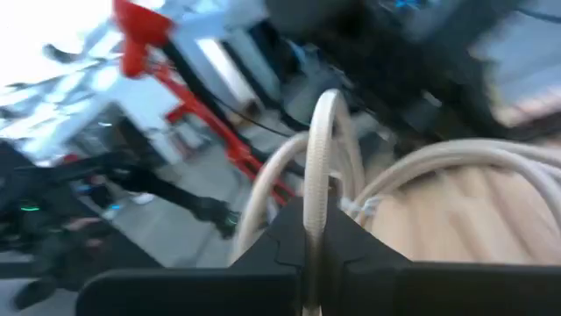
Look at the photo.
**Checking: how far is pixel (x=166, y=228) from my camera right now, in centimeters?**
roughly 370.0 cm

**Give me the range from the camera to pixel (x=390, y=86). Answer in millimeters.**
roughly 213 mm

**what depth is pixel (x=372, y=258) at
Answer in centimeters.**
roughly 6.2 cm

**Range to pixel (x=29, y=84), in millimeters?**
roughly 4043 mm

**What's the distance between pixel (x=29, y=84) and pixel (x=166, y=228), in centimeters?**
roughly 291.6 cm

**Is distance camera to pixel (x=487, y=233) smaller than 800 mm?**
yes

